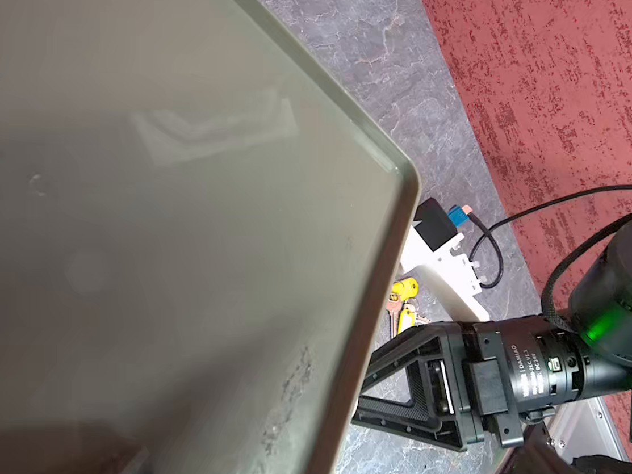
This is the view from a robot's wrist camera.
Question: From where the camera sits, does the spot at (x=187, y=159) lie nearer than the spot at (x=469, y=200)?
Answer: Yes.

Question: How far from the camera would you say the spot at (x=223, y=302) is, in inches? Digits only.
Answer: 4.8

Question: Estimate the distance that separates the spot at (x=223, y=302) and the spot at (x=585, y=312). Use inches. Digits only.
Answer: 8.5

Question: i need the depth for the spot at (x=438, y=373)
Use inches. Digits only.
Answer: 8.9

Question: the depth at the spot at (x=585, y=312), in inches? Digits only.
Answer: 8.7

